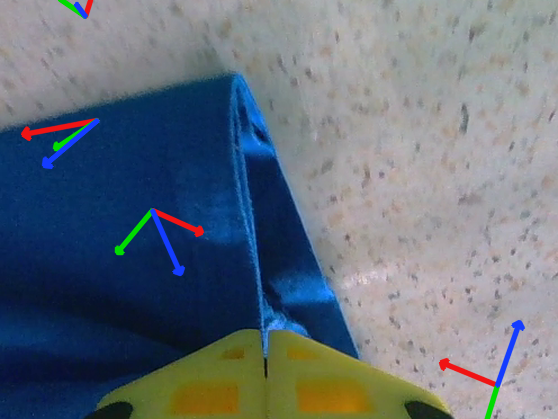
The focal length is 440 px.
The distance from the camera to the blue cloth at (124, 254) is 12.8 cm.
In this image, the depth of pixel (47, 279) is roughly 13.1 cm.
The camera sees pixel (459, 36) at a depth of 12.1 cm.
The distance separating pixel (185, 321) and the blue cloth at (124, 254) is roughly 2.7 cm.
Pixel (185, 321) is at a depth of 13.3 cm.
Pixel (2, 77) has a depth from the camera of 11.7 cm.
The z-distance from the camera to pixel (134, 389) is 6.7 cm.
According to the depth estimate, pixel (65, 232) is 12.6 cm from the camera.
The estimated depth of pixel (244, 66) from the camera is 12.0 cm.
